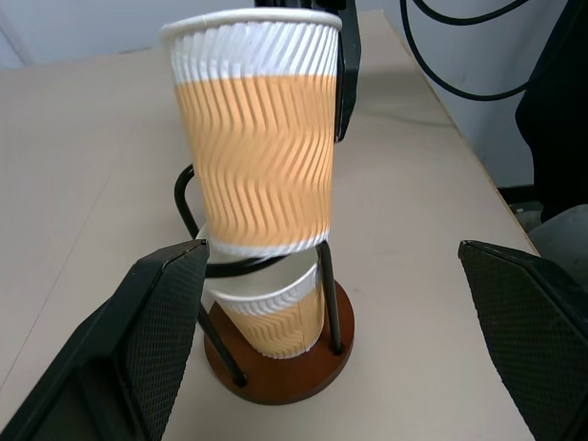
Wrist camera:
The estimated depth of pixel (101,238) from the camera is 35 cm.
From the lens, pixel (290,354) is about 22 cm away.
The distance from pixel (396,424) to pixel (290,354) is 8 cm.
Of pixel (540,428) and pixel (396,424), the one nearer the lens is pixel (540,428).
The camera sees pixel (381,350) at a depth of 25 cm.
